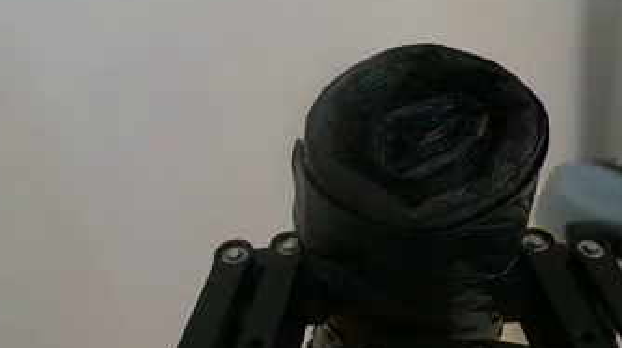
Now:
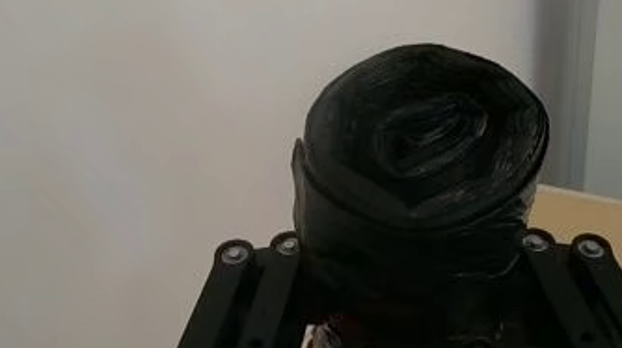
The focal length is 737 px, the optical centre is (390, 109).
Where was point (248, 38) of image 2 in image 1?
[299, 84]
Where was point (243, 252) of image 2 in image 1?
on the gripper
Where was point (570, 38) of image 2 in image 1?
[617, 77]
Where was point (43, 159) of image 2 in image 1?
[122, 189]
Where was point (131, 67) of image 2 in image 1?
[196, 112]
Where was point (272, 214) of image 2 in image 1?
hidden
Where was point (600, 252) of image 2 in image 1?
on the gripper
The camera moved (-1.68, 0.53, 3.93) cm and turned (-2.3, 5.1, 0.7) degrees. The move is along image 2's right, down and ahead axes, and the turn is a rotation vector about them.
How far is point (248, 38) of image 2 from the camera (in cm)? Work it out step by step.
In image 1: (299, 84)
Lens distortion: small
Corrected for the turn = (299, 84) rotated by (2.3, -5.1, -0.7) degrees = (231, 55)
Parallax in x = 231 - 248 = -17 px
Pixels from centre = 231 - 390 = -159 px
Depth = (focal length * move right - pixels from centre * move ahead) / parallax = (737 * (-1.68) - (-159) * 3.93) / (-17) = (-1238.16 - (-624.87)) / (-17) = -613.29 / (-17) = 36.1 cm
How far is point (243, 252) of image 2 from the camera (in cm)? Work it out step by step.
In image 1: it moves with the camera, so can't triangulate
Depth by eye ~ 15.3 cm
